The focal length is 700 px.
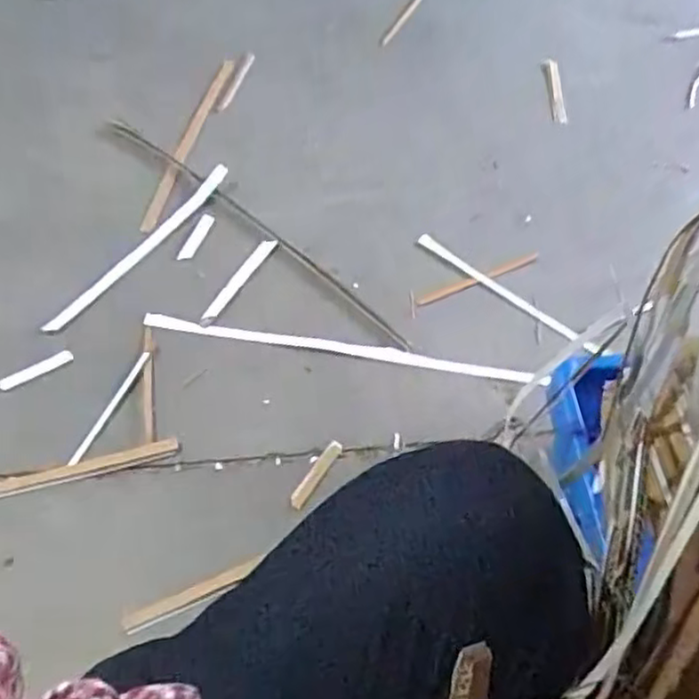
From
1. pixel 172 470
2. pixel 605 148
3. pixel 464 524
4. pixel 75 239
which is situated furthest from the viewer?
pixel 605 148

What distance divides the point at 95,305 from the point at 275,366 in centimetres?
23.2

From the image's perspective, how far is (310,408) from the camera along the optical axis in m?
0.800

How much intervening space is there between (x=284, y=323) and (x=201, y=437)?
163mm

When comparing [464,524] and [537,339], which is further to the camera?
[537,339]

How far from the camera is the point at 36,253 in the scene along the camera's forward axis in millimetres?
838

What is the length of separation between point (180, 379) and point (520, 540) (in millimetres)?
528

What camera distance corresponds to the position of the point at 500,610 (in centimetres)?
37.9

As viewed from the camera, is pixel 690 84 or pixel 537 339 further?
pixel 690 84

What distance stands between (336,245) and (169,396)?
0.446m

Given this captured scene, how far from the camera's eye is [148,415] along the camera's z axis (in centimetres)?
79.8

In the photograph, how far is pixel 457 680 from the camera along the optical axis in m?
0.298

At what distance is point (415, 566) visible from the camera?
1.238 feet

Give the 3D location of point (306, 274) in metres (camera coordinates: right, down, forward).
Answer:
(-0.052, -0.091, 0.849)

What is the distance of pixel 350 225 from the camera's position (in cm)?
109.4

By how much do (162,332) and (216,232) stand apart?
164mm

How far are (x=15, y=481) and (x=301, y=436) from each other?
1.011ft

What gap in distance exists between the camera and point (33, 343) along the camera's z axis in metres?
0.846

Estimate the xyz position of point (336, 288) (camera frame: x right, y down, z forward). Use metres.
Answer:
(-0.016, -0.073, 0.843)

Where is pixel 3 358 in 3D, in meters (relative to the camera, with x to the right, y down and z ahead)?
(-0.415, 0.011, 0.840)

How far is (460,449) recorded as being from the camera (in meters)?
0.357

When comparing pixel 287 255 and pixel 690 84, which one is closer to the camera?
pixel 287 255

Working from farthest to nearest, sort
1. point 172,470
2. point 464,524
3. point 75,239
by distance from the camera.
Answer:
point 75,239
point 172,470
point 464,524
